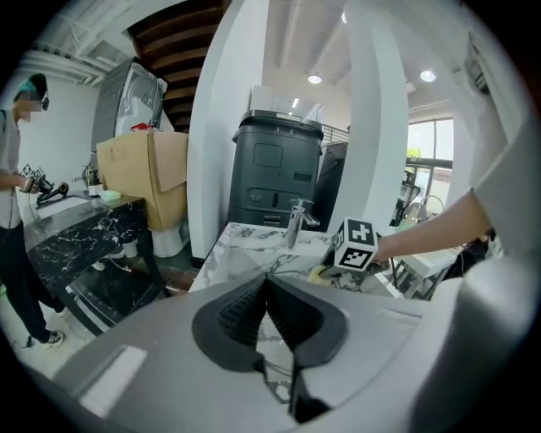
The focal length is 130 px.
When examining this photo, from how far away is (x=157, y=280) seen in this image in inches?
21.65

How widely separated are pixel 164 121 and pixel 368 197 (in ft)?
9.426

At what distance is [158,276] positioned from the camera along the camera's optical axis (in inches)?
22.01

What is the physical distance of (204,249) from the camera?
2.528ft

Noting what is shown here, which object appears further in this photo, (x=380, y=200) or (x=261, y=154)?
(x=261, y=154)

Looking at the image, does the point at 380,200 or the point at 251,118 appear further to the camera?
the point at 251,118

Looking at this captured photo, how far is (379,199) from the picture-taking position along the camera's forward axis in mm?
452

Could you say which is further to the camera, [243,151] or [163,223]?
[243,151]

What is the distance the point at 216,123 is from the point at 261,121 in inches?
11.31

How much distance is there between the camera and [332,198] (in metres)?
0.958

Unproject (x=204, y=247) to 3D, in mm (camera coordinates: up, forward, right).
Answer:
(-212, 780, -423)

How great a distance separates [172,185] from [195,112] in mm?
406

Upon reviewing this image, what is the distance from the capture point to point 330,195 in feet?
3.218

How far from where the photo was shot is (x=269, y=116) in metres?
0.559

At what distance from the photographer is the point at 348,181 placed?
23.39 inches

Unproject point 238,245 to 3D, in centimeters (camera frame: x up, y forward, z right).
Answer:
(-10.0, 40.6, -9.9)

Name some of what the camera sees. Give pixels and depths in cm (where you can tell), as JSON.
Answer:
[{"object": "person", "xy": [13, 177]}, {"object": "black bin", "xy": [274, 169], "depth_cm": 70.4}, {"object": "dark marble counter", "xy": [84, 232]}]

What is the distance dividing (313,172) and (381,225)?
481 millimetres
